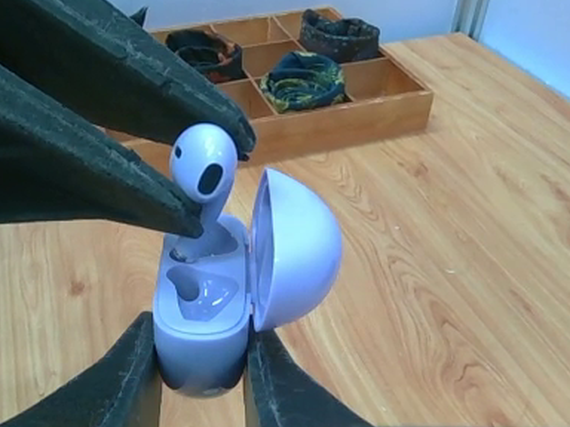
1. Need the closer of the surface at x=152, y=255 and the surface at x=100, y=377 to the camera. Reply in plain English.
The surface at x=100, y=377, I think.
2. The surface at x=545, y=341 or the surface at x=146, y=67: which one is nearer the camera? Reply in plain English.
The surface at x=146, y=67 is nearer the lens.
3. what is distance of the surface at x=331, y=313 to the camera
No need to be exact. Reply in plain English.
Maybe 44 cm.
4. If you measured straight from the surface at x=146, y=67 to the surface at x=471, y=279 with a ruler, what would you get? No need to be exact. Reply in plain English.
About 41 cm, straight-line.
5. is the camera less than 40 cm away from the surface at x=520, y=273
no
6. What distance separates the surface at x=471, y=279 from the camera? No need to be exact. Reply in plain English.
Roughly 48 cm.
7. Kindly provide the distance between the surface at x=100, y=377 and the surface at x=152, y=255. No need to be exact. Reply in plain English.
The distance is about 40 cm.
